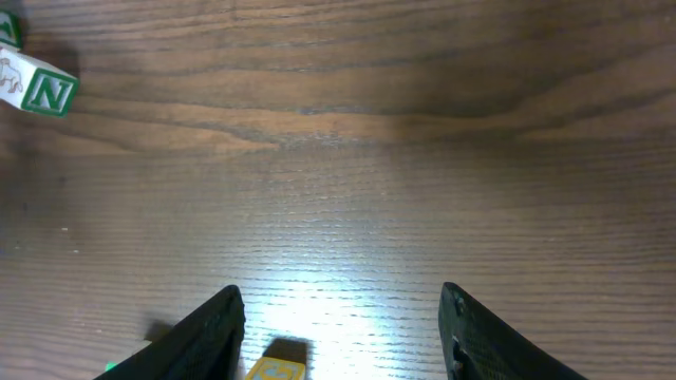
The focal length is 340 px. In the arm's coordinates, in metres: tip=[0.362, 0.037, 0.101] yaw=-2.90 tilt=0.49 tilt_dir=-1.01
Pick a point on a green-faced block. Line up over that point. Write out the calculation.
Green-faced block: pixel (53, 88)
Spot straight below the gripper: (366, 252)
Gap right in the image ≈ -0.207 m
Gap up in the image ≈ 0.105 m
Image right, in the arm's axes = (cos(yaw), sin(yaw)) = (cos(-2.90), sin(-2.90)) = (-0.971, -0.239)
Image up, in the arm's axes = (-sin(yaw), cos(yaw)) = (0.239, -0.971)
Move = gap right × image right + gap up × image up = -0.207 × (-0.971, -0.239) + 0.105 × (0.239, -0.971) = (0.226, -0.052) m
Target = tip + move = (0.362, 0.037) + (0.226, -0.052) = (0.588, -0.015) m
Distance to move = √(0.226² + (-0.052)²) = 0.232 m
Lined up already (within 0.02 m)? 0.232 ≥ 0.02, so no
